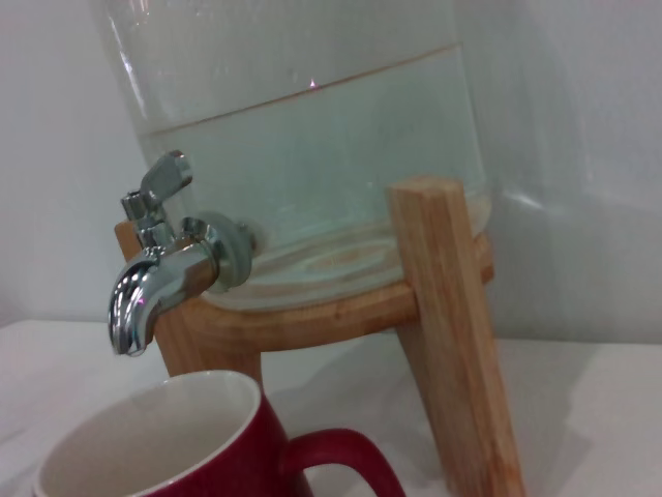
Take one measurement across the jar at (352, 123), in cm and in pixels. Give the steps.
Physical size: about 13.8 cm
Edge pixels: (146, 162), (469, 102)
Apparent size = sqrt((469 - 146)^2 + (162 - 102)^2) = 329 px
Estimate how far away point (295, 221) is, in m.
0.246
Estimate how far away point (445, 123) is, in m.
0.252
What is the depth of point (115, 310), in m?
0.225
